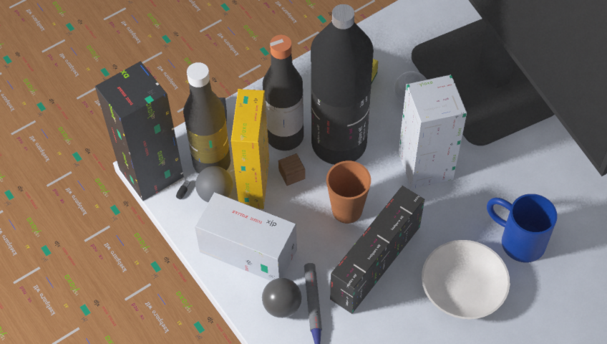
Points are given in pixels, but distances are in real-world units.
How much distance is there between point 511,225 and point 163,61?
138.0 cm

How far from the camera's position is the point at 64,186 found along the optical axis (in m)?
2.507

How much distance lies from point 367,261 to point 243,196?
0.231 m

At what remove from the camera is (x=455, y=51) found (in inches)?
70.14

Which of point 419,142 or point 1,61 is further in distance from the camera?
point 1,61

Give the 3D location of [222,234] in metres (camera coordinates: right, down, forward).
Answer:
(-0.115, 0.089, 1.524)

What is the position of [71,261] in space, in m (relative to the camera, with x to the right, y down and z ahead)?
(-0.519, 0.199, 2.403)

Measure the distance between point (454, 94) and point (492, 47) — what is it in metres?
0.206

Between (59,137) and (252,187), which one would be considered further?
(59,137)

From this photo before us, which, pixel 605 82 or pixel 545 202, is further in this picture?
pixel 545 202

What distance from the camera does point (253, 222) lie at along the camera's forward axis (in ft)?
5.031

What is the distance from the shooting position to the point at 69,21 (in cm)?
277.0

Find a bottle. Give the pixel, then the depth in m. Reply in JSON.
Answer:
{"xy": [205, 122], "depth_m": 1.546}

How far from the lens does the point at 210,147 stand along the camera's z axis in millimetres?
1599

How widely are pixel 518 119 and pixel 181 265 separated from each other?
38.03 inches

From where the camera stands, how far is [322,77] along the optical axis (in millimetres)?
1503

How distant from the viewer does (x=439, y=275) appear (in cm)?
156.8

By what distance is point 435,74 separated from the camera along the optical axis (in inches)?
69.17
